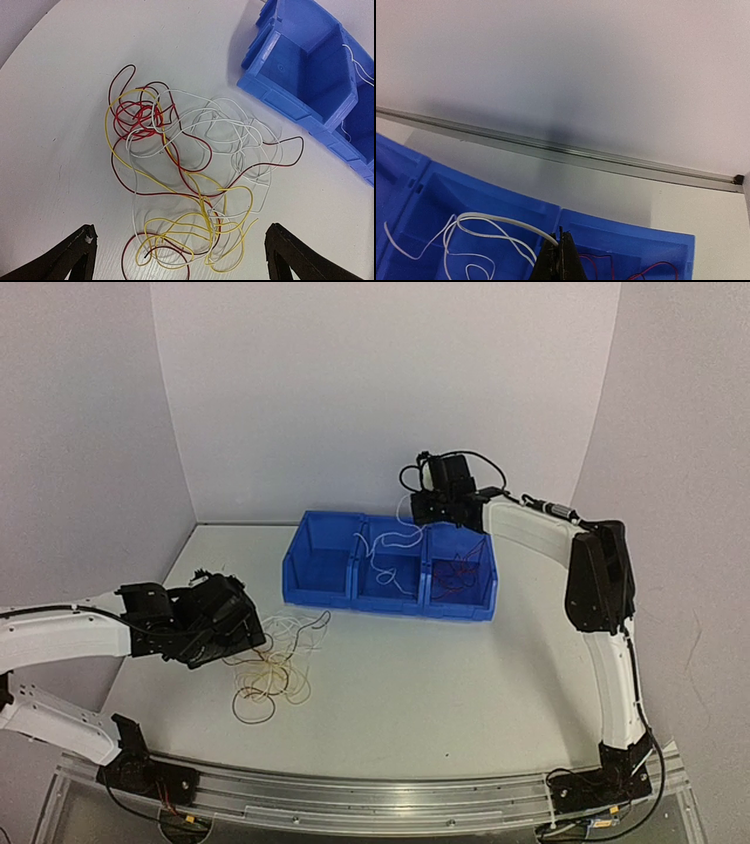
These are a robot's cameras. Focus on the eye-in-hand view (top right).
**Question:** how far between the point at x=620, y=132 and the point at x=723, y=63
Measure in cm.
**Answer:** 19.8 centimeters

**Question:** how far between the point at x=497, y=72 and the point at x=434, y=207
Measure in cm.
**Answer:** 20.3 centimeters

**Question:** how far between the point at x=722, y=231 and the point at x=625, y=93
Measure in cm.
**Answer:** 33.0 centimeters

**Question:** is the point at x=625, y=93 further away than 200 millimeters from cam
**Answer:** Yep

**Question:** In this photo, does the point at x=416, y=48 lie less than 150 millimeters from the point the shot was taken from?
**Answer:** Nope

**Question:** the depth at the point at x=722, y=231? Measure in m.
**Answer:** 0.270 meters

